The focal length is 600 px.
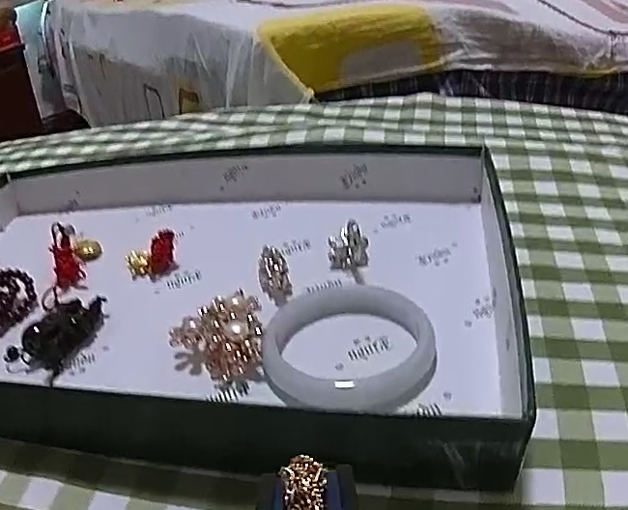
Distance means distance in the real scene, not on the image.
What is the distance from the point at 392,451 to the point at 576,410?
80 mm

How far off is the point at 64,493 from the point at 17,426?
0.035m

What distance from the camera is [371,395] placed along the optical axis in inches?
8.21

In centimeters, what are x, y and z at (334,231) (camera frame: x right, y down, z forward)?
(1.1, -1.3, 32.5)

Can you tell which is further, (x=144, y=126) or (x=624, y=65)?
(x=624, y=65)

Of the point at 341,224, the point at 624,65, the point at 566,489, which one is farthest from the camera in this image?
the point at 624,65

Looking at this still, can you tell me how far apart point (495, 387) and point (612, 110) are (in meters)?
0.851

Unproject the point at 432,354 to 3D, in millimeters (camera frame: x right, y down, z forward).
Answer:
(45, 37, 221)

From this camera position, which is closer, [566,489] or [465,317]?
[566,489]

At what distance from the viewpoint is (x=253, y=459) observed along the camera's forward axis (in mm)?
184

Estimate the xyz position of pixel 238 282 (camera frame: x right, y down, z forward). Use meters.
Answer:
(-0.037, 0.013, 0.290)

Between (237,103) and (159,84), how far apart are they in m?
0.311

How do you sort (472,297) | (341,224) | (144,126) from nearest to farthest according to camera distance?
(472,297) → (341,224) → (144,126)

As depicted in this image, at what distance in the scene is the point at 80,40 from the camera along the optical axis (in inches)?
58.70

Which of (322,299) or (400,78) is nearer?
(322,299)

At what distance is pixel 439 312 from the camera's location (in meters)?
0.256

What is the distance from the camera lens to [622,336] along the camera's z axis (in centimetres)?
23.2

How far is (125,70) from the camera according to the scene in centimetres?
107.5

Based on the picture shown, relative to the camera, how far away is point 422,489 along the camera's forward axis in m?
0.178

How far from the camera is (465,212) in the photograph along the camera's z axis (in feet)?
1.087

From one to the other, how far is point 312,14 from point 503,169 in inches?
14.20

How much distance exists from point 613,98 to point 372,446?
90.3cm

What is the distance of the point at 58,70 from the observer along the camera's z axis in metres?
1.955
